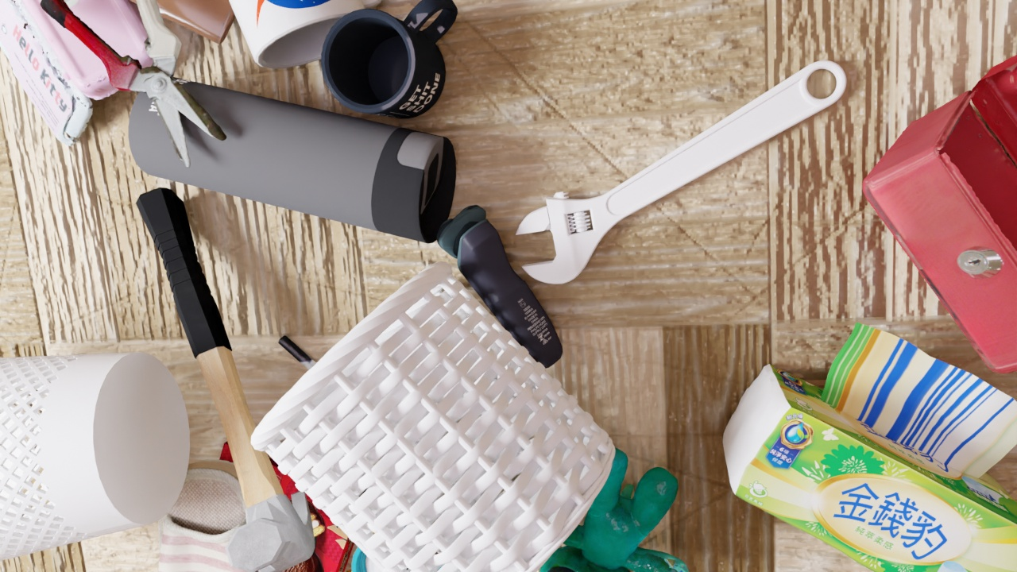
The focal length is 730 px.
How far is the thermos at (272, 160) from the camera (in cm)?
57.5
